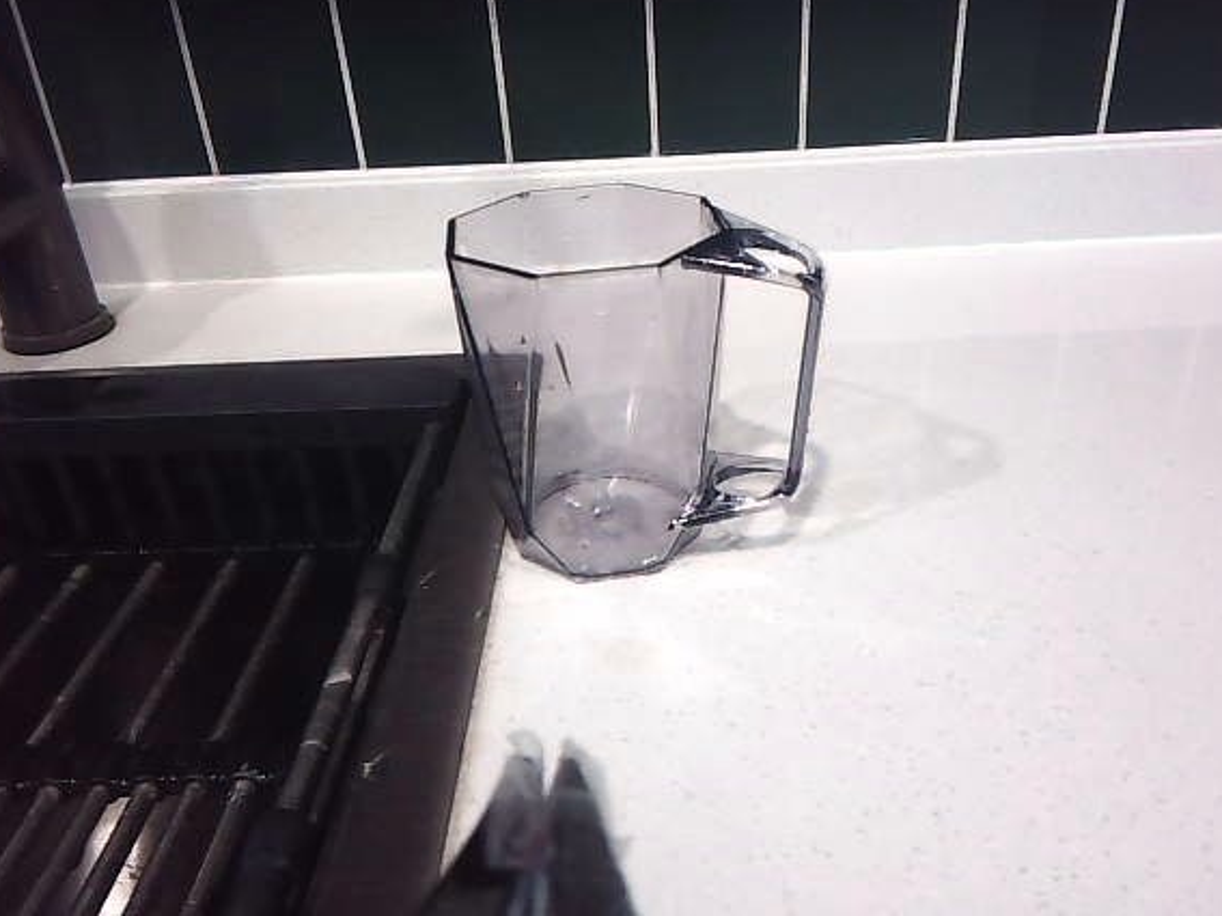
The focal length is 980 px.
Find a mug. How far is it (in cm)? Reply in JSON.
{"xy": [617, 378], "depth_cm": 26.4}
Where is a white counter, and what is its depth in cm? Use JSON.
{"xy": [1016, 595], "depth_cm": 28.3}
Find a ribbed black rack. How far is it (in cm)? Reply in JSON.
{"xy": [134, 682], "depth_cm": 35.8}
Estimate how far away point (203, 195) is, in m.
0.513
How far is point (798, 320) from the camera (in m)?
0.463
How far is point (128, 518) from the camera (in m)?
0.416
